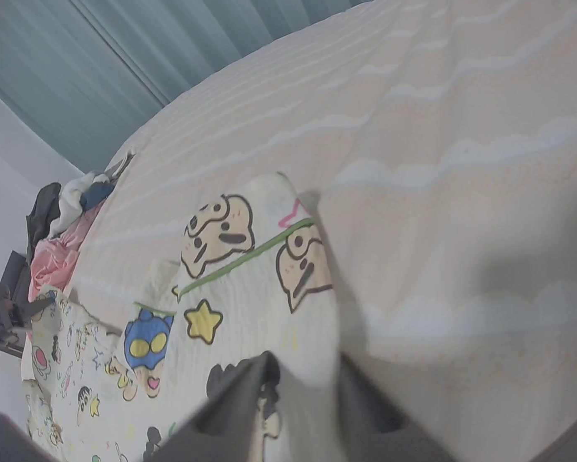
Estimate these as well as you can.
The spot at column 111, row 131 has a depth from the camera of 1386 millimeters.
In this image, the depth of the spot at column 297, row 315 is roughly 81 millimeters.
The spot at column 118, row 174 appears at a camera distance of 575 millimeters.
The depth of the spot at column 361, row 185 is 113 millimeters.
The Euclidean distance from the spot at column 297, row 315 to the spot at column 361, row 185 measures 76 millimeters.
